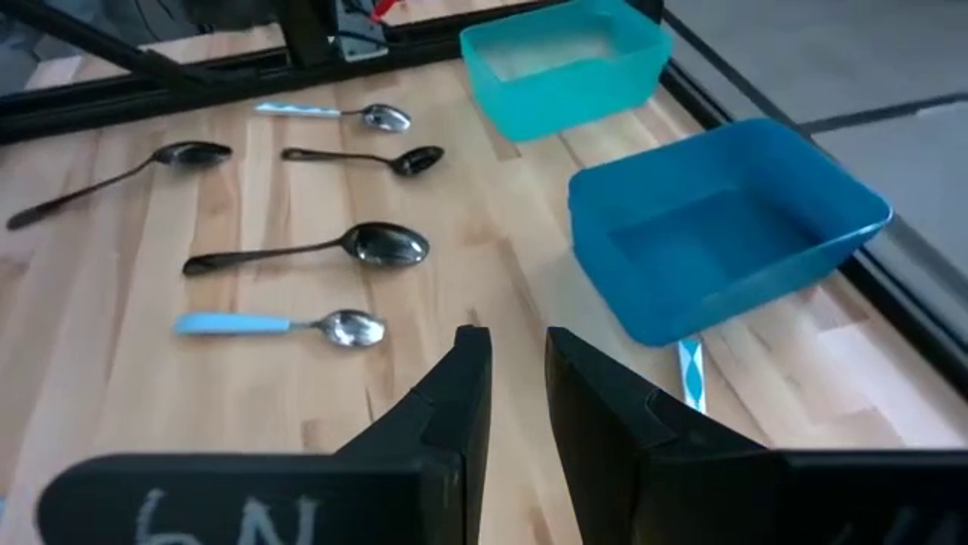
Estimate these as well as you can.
Move the jaws to point at the striped handle at [691, 371]: how far each way? Use metres.
right: 0.123m and down: 0.115m
Sideways adjustment for the blue bin at [726, 227]? Use metres.
right: 0.188m
What is the depth value of the blue bin at [726, 227]? Use metres.
0.397m
Forward gap along the gripper's axis between gripper tips and the striped handle at [691, 371]? Use metres.
0.173m
